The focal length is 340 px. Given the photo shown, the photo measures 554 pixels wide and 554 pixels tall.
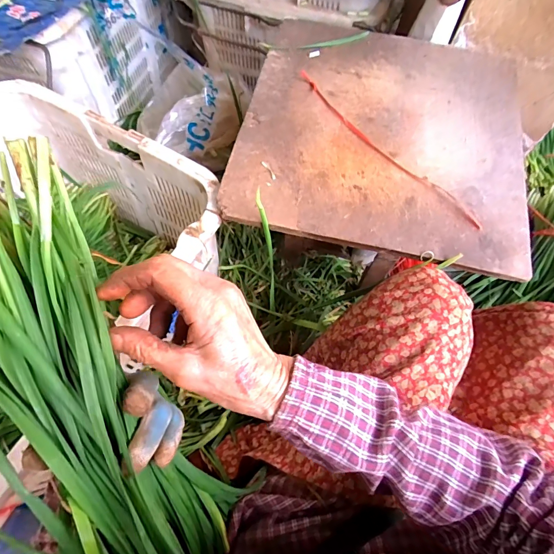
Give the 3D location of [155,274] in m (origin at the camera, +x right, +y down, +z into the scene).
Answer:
(-0.075, -0.001, 0.208)

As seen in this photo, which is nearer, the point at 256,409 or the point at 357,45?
the point at 256,409

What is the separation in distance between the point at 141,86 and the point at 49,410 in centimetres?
98.9

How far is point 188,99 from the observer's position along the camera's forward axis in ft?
2.455

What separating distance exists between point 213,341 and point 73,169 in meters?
0.678

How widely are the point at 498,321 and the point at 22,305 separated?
53.7 centimetres

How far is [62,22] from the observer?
652 millimetres

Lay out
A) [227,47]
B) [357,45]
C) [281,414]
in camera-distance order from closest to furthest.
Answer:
1. [281,414]
2. [357,45]
3. [227,47]

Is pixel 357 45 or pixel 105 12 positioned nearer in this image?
pixel 357 45

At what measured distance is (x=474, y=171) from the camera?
1.614 ft

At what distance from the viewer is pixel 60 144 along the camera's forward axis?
645mm

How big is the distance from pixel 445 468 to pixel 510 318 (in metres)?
0.305

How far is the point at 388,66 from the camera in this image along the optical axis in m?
0.569

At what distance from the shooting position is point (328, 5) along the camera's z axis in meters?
0.697

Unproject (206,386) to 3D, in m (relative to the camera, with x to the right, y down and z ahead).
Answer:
(-0.046, 0.071, 0.219)

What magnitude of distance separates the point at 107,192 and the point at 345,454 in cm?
72.1

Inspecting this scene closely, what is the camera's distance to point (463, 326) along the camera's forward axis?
38.2 centimetres

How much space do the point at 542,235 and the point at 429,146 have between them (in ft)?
1.449

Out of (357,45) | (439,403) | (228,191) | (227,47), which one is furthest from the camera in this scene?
(227,47)

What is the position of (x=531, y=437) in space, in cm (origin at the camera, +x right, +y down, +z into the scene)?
(28.8, 18.1, 38.3)

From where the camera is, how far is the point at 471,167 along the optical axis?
0.494 meters

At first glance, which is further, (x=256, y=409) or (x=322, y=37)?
(x=322, y=37)

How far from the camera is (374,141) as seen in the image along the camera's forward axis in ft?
1.673
